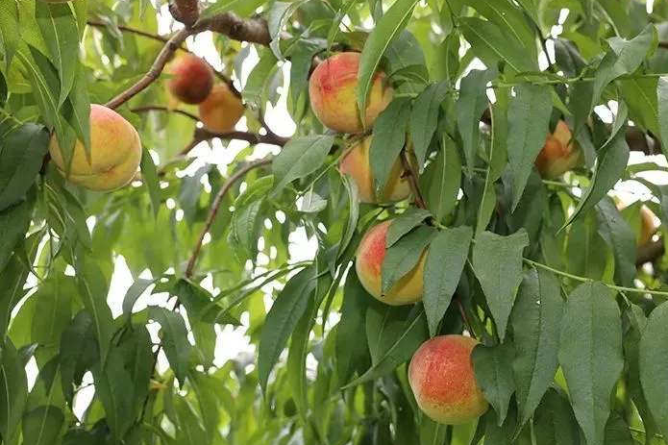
Which one is less deep in the scene, the spot at 343,94 or the spot at 495,290?
The spot at 495,290.
Which is the more distant of the spot at 380,421 and the small peach seen at 447,380?
The spot at 380,421.
From this vantage point, how far off is the narrow lanceolate leaf seen at 591,358?
102.4 cm.
I'd like the distance from the camera to the spot at 41,12.
112.9 cm.
Taking depth into account, what's the distance between the narrow lanceolate leaf seen at 591,358 and the small peach seen at 447,380?
14.0 cm.
